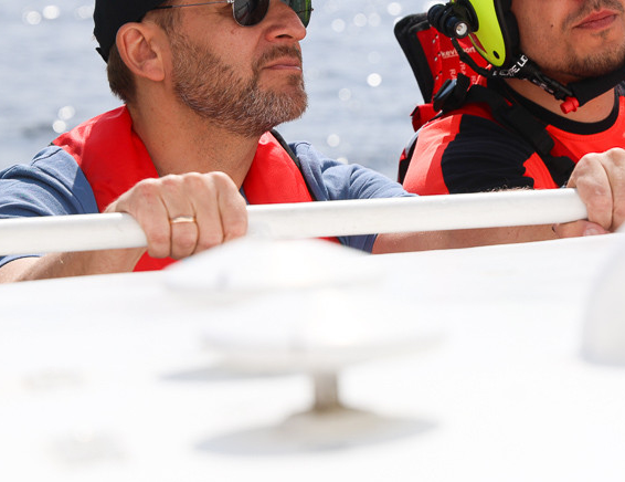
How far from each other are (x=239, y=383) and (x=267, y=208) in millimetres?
1462

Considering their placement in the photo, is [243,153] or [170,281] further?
[243,153]

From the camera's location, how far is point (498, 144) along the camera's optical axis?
6.56 m

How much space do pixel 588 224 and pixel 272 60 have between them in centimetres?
122

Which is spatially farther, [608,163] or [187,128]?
[187,128]

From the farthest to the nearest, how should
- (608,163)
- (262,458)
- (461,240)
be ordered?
(461,240) > (608,163) > (262,458)

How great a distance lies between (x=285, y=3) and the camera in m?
6.56

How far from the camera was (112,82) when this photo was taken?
6.72m

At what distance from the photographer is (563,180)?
6646mm

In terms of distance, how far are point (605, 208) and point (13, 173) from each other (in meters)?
1.68

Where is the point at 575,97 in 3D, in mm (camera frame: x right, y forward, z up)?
(637, 6722, 346)

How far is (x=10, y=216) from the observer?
5520 mm

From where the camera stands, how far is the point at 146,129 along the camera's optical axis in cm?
656

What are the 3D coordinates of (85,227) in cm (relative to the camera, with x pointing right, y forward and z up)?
(-31, 388, 2)

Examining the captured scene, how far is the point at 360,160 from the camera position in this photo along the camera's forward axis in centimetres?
2533

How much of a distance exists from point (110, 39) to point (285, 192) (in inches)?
29.3

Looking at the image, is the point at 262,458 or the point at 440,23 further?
the point at 440,23

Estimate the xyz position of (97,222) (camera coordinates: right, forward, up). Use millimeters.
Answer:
(-300, 3912, 26)

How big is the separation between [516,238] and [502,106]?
3.07ft

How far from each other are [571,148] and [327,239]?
2.16 ft

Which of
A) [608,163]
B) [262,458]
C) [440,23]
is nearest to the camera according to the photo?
[262,458]

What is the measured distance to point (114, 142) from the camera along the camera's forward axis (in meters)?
6.14

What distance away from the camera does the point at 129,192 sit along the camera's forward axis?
14.1ft
